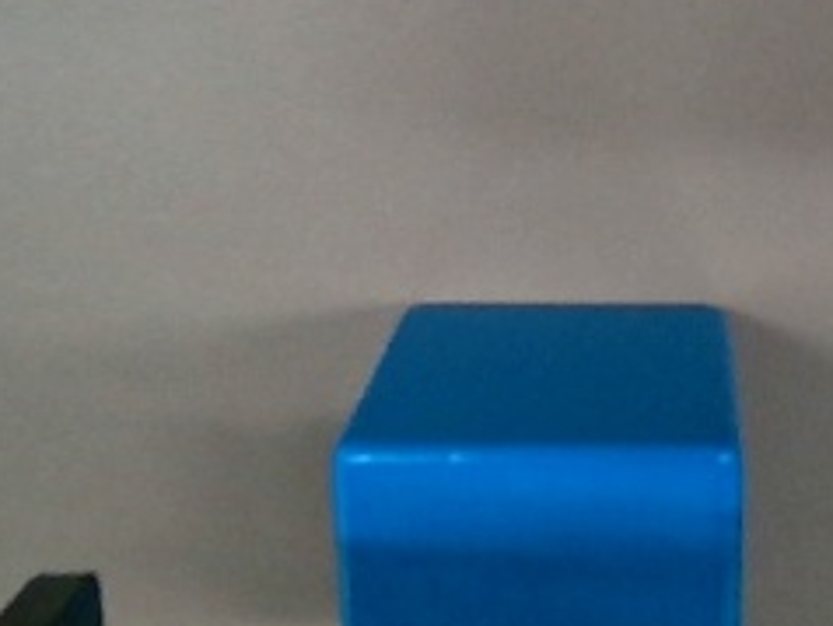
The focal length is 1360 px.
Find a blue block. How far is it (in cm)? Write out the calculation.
Location: (537, 470)
Edge pixels: (341, 556), (740, 556)
Span in pixels = 740 − 341 = 399 px
True span ≈ 4.6 cm
Depth = focal length × true span / span in pixels = 1360 × 4.6 / 399 = 15.7 cm
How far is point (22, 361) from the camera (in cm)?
20.6
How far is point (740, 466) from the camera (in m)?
0.156
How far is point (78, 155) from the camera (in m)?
0.199
